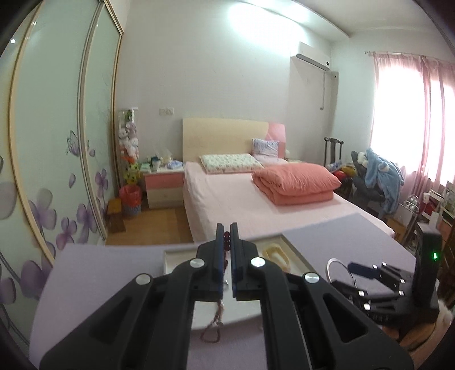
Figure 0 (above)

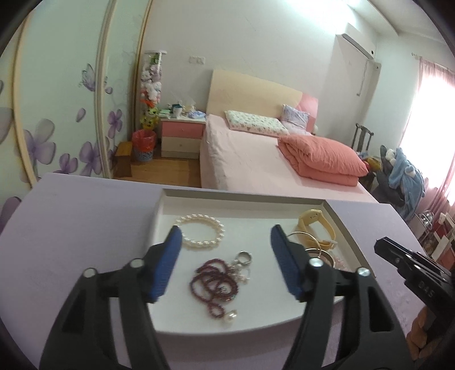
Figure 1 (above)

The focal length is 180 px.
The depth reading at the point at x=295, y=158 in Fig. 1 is 1.29 m.
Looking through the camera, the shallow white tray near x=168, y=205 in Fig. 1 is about 0.27 m away.
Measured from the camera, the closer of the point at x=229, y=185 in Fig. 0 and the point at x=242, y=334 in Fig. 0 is the point at x=242, y=334 in Fig. 0.
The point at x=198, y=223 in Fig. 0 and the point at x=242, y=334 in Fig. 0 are 1.01 m apart.
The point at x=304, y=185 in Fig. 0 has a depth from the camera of 1.31 m.
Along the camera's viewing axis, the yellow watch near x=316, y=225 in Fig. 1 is 0.31 m out.
